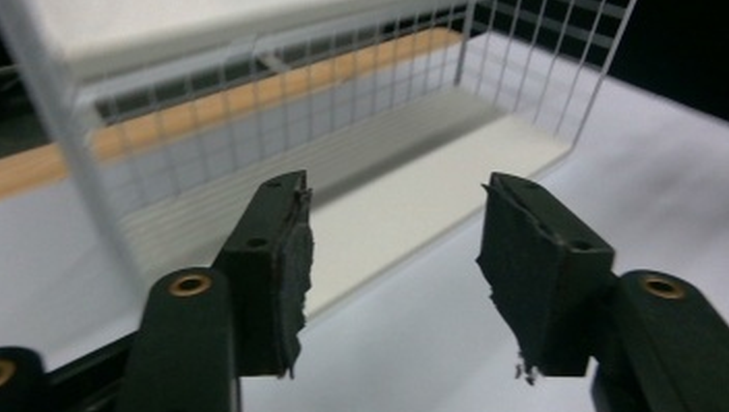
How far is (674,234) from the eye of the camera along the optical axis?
37.5 cm

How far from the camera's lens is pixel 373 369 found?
0.273 metres

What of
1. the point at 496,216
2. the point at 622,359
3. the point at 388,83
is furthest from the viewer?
the point at 388,83

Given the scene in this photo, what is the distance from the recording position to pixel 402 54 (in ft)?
1.929

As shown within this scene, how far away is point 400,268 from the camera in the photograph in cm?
32.8

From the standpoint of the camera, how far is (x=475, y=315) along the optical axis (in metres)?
0.305

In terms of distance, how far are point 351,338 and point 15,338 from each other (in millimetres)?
206

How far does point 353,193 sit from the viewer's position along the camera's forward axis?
37.0cm

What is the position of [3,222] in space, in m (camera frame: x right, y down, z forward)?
(-0.279, 0.013, 0.340)

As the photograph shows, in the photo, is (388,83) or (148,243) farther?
(388,83)

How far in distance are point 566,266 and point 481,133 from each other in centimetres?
39.5

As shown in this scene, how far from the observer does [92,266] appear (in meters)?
0.313

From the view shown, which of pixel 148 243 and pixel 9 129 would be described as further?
pixel 9 129

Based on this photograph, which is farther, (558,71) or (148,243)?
(558,71)

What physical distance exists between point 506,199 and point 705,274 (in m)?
0.346

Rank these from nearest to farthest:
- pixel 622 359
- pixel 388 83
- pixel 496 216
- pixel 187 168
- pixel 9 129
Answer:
pixel 622 359
pixel 496 216
pixel 187 168
pixel 388 83
pixel 9 129

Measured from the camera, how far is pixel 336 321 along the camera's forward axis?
0.295 metres

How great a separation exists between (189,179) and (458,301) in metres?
0.237

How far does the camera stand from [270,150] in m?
0.408

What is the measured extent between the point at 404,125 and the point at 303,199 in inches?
14.37

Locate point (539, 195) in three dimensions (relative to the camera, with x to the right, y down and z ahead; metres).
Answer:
(0.036, -0.002, 0.093)

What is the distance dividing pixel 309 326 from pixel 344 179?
140mm

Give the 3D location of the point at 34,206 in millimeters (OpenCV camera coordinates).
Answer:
(-266, 0, 354)
